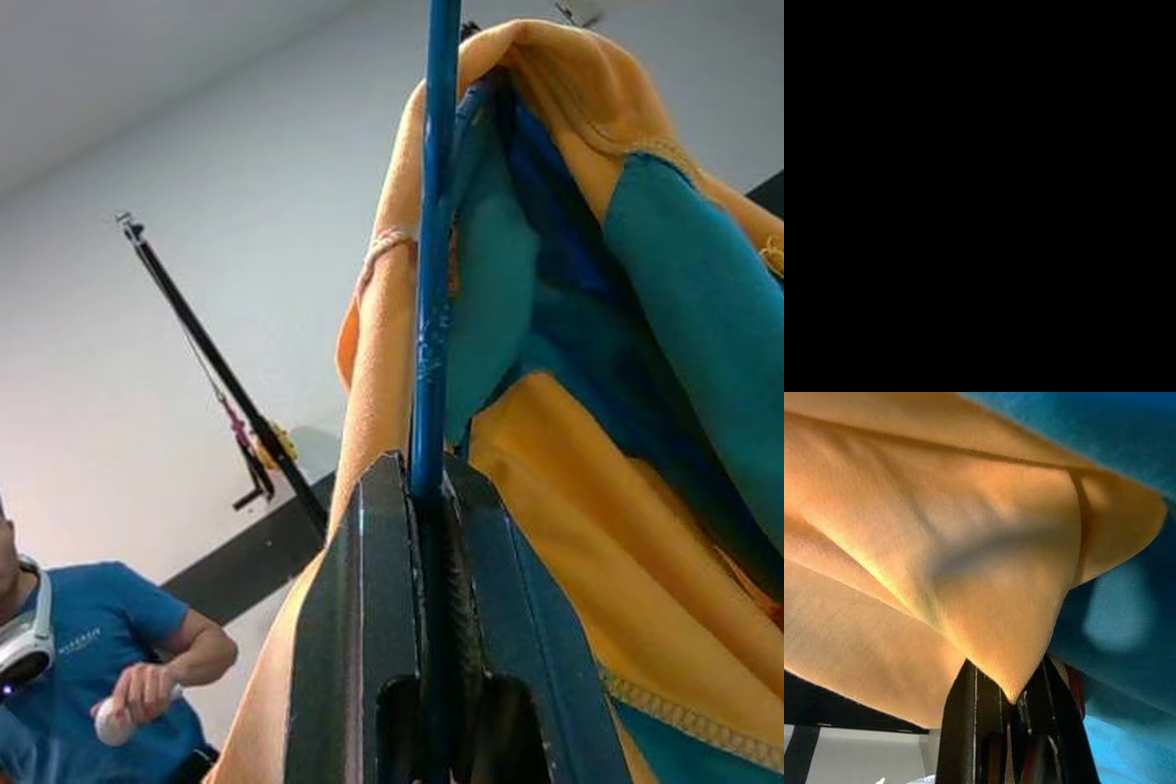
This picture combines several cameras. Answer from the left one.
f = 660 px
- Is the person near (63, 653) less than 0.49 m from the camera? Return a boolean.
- False
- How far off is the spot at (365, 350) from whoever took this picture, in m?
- About 0.128 m.
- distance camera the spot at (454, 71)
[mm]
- About 95 mm.
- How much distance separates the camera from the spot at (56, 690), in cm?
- About 99.9 cm.
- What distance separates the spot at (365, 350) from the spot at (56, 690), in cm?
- About 111.7 cm.
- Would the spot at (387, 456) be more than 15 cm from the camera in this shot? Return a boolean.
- False
